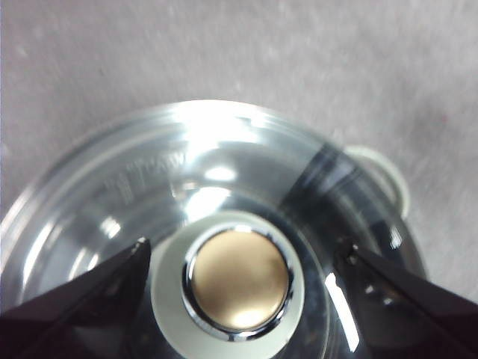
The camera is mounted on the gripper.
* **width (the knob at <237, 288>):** 3.9 cm.
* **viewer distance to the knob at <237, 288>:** 13.4 cm.
